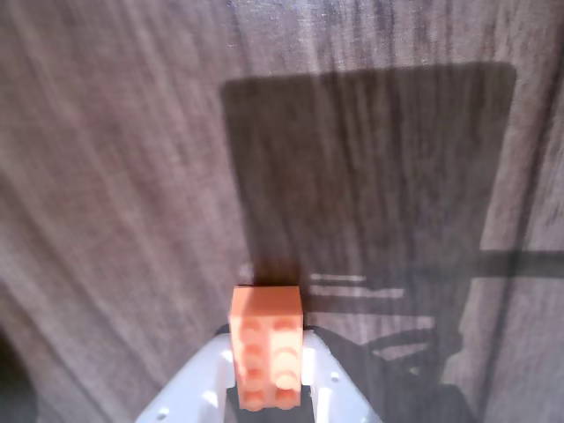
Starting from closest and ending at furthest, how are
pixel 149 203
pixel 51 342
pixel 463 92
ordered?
pixel 463 92, pixel 149 203, pixel 51 342

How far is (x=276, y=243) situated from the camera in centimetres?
7.2

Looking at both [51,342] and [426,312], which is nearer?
[426,312]

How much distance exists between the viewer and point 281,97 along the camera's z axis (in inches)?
2.22

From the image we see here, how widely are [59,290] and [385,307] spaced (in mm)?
92

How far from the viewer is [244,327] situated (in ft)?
0.23

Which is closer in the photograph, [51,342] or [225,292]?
[225,292]

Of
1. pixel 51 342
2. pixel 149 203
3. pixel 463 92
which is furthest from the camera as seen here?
pixel 51 342

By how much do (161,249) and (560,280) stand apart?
0.09 metres

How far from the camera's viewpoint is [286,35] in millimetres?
52

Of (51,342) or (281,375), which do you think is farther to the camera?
(51,342)

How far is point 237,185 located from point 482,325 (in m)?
0.07

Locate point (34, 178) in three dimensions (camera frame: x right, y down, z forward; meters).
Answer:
(-0.053, -0.013, 0.073)

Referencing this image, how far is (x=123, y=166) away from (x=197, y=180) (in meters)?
0.02

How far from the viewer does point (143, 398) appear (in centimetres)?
11.4

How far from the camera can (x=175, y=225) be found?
0.07 meters

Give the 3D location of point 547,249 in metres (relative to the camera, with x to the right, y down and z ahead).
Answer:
(0.060, 0.004, 0.062)

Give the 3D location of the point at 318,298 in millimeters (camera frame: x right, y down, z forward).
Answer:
(16, 17, 78)

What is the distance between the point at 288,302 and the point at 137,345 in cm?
5.7

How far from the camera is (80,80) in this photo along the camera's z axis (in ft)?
0.20

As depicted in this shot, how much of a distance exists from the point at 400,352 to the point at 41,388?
134mm

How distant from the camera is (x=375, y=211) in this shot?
6.4 centimetres

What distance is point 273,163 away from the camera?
63 millimetres
